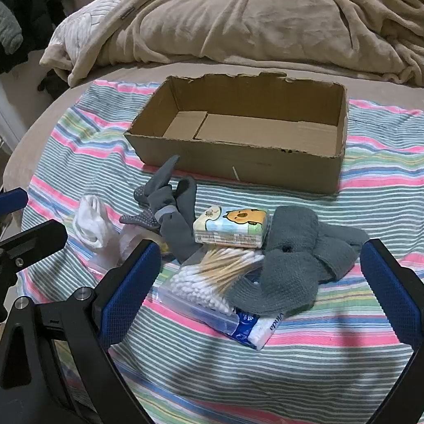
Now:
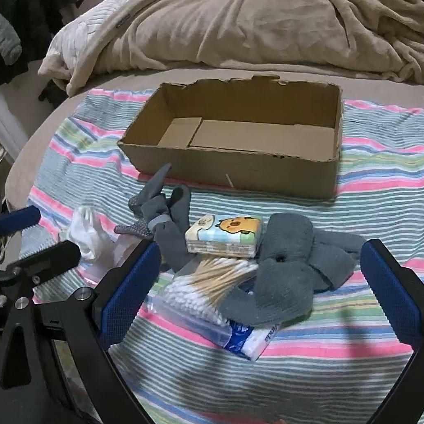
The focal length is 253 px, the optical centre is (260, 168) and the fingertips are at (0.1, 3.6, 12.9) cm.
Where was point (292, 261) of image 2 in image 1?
[298, 251]
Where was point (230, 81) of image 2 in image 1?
[237, 77]
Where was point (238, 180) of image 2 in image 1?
[244, 173]
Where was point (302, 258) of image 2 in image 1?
[308, 249]
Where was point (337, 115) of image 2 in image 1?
[341, 114]
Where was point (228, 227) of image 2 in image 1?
[235, 218]
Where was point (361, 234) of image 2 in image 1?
[362, 228]
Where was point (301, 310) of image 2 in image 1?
[307, 299]
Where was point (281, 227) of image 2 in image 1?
[287, 220]
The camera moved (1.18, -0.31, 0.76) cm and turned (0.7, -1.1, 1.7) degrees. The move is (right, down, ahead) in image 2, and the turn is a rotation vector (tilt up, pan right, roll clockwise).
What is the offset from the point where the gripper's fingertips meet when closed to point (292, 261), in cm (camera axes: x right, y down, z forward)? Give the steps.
Same point in image 1: (298, 251)
Lens distortion: small
With the camera's turn undone = (298, 251) rotated by (-0.7, 1.1, -1.7) degrees = (306, 253)
Parallax in x = 306 - 292 = 14 px
Pixels from centre = 306 - 260 = 46 px
Depth = (focal length · move right - pixels from centre · move ahead) / parallax = (253 · 1.18 - 46 · 0.76) / 14 = (298.54 - 34.96) / 14 = 263.58 / 14 = 18.8 cm
Right of the camera ≈ 2.5 cm
Down from the camera ≈ 7.3 cm
Offset = (right, down, depth) - fingertips = (2.5, 7.3, 18.8) - (0.1, 3.6, 12.9) = (2.4, 3.7, 5.9) cm
If I closed now, would that point be between the fingertips? no
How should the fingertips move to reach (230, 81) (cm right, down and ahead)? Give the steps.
Same point in image 1: (237, 77)
Lens distortion: small
With the camera's turn undone = (237, 77) rotated by (-0.7, 1.1, -1.7) degrees = (239, 81)
Parallax in x = 239 - 230 = 9 px, too small to triangulate
Depth ≈ 31.5 cm
Right of the camera ≈ -3.9 cm
Down from the camera ≈ -11.3 cm
Offset = (right, down, depth) - fingertips = (-3.9, -11.3, 31.5) - (0.1, 3.6, 12.9) = (-4.0, -14.9, 18.6) cm
If I closed now, would that point be between the fingertips? no
